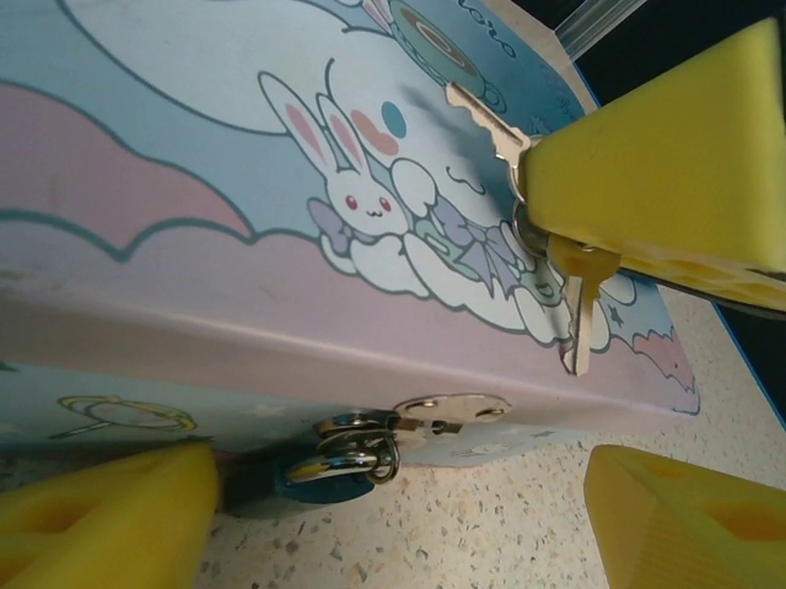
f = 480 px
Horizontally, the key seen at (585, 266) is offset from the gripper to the right.
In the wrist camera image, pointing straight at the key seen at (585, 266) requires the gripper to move up.
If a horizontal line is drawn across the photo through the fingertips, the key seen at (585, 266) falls above it.
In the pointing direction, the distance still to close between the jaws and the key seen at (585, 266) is 0.5 in.
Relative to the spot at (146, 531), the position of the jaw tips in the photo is higher.
